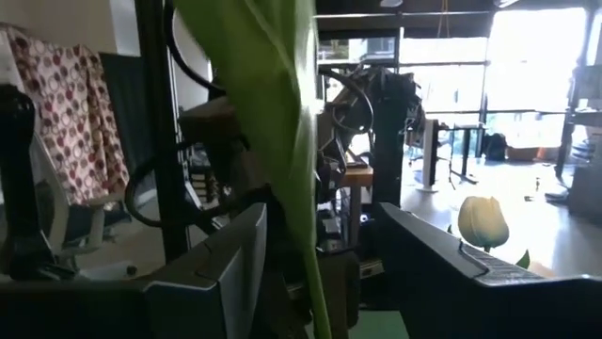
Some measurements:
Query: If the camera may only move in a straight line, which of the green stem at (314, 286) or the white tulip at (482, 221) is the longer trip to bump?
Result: the white tulip
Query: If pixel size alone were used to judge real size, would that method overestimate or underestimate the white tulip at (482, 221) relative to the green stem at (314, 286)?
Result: underestimate
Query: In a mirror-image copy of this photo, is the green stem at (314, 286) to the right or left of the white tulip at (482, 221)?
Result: right
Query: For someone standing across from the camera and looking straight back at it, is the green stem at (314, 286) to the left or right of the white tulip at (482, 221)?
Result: right
